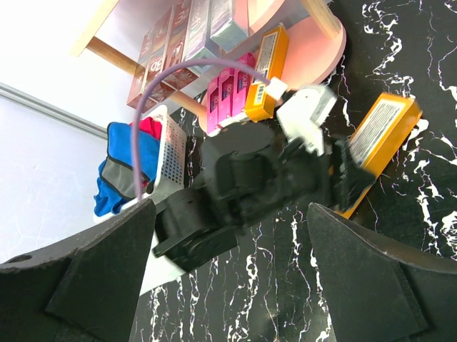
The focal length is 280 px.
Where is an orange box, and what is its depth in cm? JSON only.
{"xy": [394, 114], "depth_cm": 36.9}
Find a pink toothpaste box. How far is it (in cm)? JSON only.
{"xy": [227, 75], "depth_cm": 66.2}
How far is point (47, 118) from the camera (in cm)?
88.9
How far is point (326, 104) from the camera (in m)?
0.31
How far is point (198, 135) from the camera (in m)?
0.78
